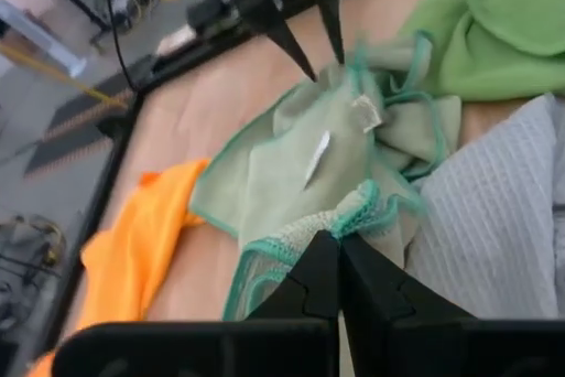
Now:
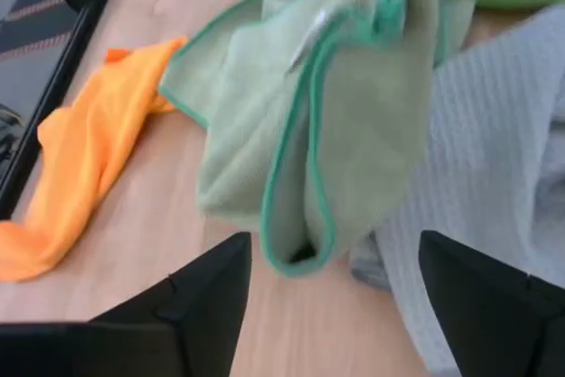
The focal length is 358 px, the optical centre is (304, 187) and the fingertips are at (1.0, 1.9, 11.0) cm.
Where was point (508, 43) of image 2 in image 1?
[498, 138]
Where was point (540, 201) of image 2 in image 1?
[561, 287]
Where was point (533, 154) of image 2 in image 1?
[543, 243]
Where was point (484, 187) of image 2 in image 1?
[504, 277]
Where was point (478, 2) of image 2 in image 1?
[463, 100]
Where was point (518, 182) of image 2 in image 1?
[535, 271]
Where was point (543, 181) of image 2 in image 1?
[560, 267]
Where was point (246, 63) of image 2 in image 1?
[266, 177]
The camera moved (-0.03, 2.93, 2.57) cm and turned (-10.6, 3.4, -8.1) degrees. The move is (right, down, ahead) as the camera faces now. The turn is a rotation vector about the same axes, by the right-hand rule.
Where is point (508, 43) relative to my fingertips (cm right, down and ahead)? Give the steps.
Same point in image 1: (498, 138)
Lens distortion: small
Without the rotation = (498, 138) rotated by (10.6, -3.4, 8.1) degrees = (487, 98)
Disparity in y = 98 - 43 = 55 px
Pixels from centre = 98 - 187 = -89 px
Depth = (focal length · move down - pixels from centre · move ahead) / disparity = (358 · 2.93 - (-89) · 2.57) / 55 = (1048.94 - (-228.73)) / 55 = 1277.67 / 55 = 23.2 cm
Right of the camera ≈ 13.3 cm
Down from the camera ≈ -9.5 cm
Offset = (right, down, depth) - fingertips = (13.3, -9.5, 23.2) - (1.0, 1.9, 11.0) = (12.3, -11.4, 12.2) cm
If I closed now, would that point be between the fingertips? no
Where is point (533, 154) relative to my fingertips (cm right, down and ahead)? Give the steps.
Same point in image 1: (543, 243)
Lens distortion: small
Without the rotation = (543, 243) rotated by (10.6, -3.4, 8.1) degrees = (504, 205)
Disparity in y = 205 - 154 = 51 px
Pixels from centre = 205 - 187 = 18 px
Depth = (focal length · move down - pixels from centre · move ahead) / disparity = (358 · 2.93 - 18 · 2.57) / 51 = (1048.94 - 46.26) / 51 = 1002.68 / 51 = 19.7 cm
Right of the camera ≈ 12.8 cm
Down from the camera ≈ -1.8 cm
Offset = (right, down, depth) - fingertips = (12.8, -1.8, 19.7) - (1.0, 1.9, 11.0) = (11.8, -3.7, 8.7) cm
If I closed now, would that point be between the fingertips? no
